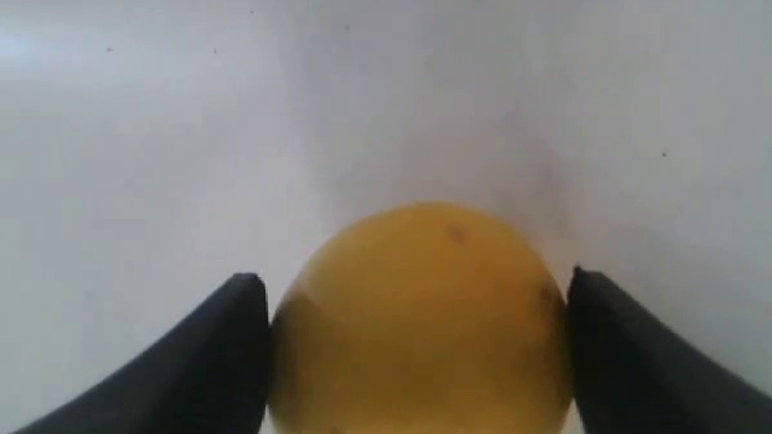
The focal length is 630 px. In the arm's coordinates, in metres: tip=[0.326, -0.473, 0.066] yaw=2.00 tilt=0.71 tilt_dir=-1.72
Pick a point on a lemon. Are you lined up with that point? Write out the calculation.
Lemon: pixel (419, 345)
Spot straight below the gripper: (419, 318)
Gap right in the picture: about 0.010 m
Gap up in the picture: about 0.001 m
Picture right, in the arm's axes = (cos(yaw), sin(yaw)) = (cos(2.00), sin(2.00)) = (-0.416, 0.909)
Picture up, in the arm's axes = (-sin(yaw), cos(yaw)) = (-0.909, -0.416)
Move = gap right * picture right + gap up * picture up = 0.010 * (-0.416, 0.909) + 0.001 * (-0.909, -0.416) = (-0.005, 0.009) m
Goal = tip + move = (0.326, -0.473) + (-0.005, 0.009) = (0.321, -0.464) m
Distance to move = sqrt((-0.005)^2 + 0.009^2) = 0.010 m
Lined up (within 0.02 m)? 0.010 < 0.02, so yes
